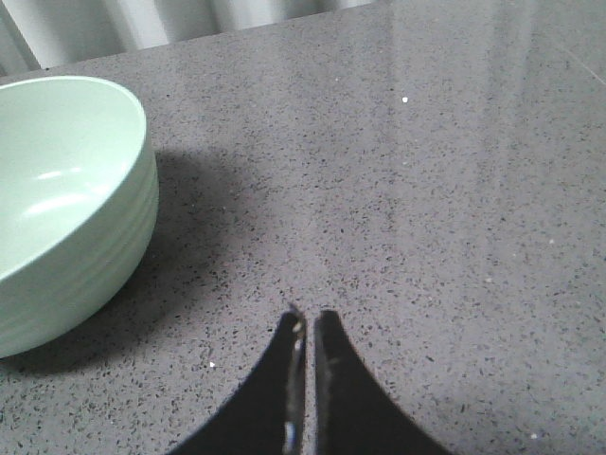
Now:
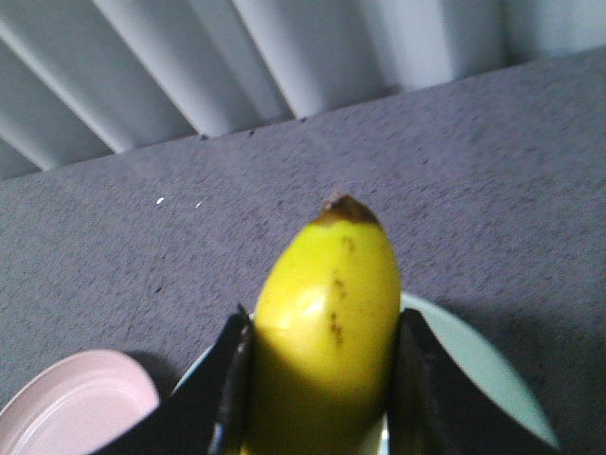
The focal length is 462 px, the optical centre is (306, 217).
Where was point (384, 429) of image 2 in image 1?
on the gripper
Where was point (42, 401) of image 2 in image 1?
out of view
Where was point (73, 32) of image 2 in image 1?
out of view
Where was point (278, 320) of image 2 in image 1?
moved
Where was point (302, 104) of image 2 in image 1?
[48, 53]
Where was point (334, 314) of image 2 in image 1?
moved
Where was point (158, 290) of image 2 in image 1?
out of view
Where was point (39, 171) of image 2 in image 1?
out of view
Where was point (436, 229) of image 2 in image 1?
hidden
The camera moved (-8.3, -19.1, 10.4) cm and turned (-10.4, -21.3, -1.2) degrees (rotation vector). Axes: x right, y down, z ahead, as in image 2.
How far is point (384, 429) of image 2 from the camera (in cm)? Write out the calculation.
In image 1: it moves with the camera, so can't triangulate
Depth by eye ≈ 6.8 cm
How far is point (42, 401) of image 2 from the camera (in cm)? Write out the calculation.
In image 1: out of view, so can't triangulate
Depth by eye ≈ 39.2 cm
